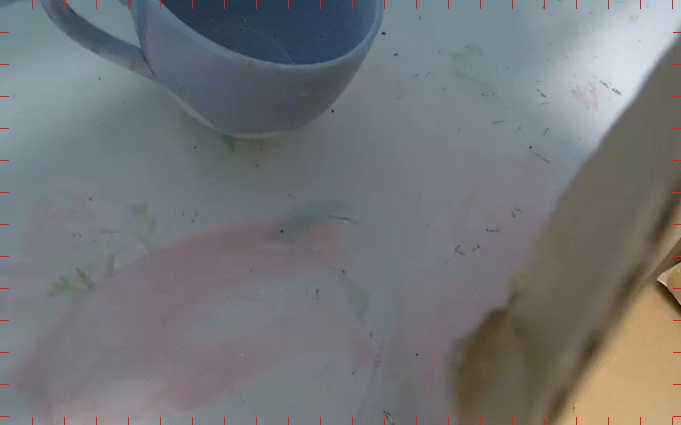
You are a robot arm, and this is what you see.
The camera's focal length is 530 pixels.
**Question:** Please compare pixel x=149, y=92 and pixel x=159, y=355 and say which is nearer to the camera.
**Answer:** Pixel x=159, y=355

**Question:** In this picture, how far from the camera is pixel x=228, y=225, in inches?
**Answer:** Roughly 11.0 in

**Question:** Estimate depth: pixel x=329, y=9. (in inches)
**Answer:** Roughly 12.0 in

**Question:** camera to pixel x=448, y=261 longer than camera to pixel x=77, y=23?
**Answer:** Yes

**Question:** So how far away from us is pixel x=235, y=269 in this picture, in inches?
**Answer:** Roughly 10.6 in

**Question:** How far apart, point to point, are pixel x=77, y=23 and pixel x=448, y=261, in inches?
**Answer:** Roughly 8.7 in

